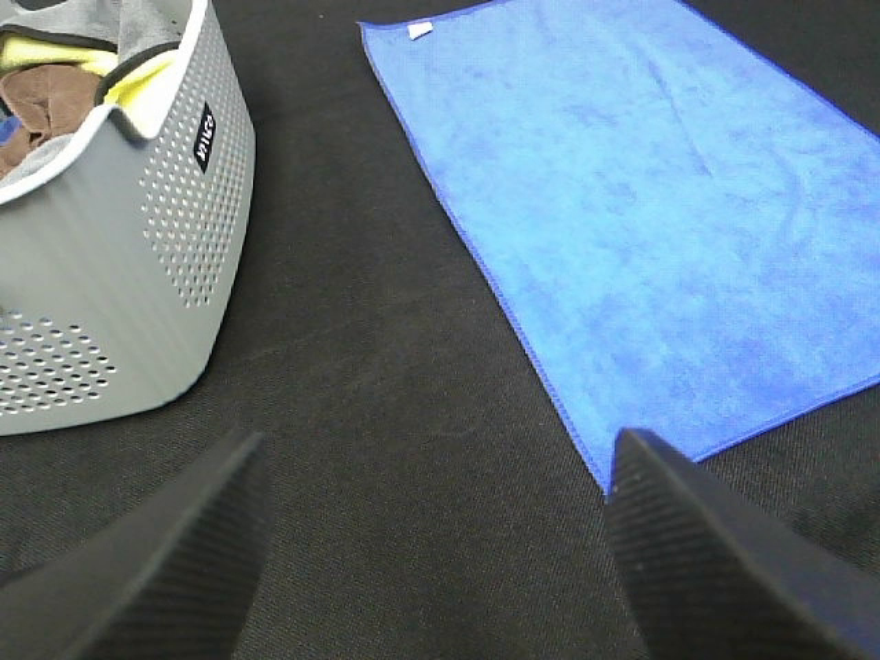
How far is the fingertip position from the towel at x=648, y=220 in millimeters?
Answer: About 434 mm
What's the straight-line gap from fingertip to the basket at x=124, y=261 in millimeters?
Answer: About 306 mm
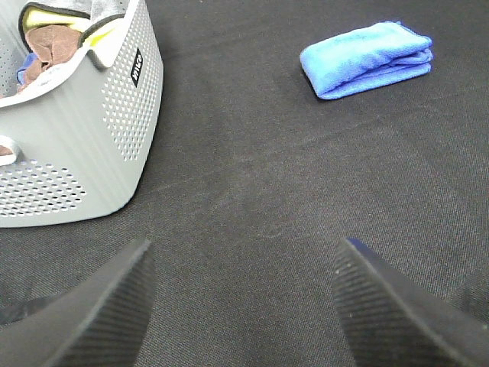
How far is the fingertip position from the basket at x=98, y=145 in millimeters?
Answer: About 309 mm
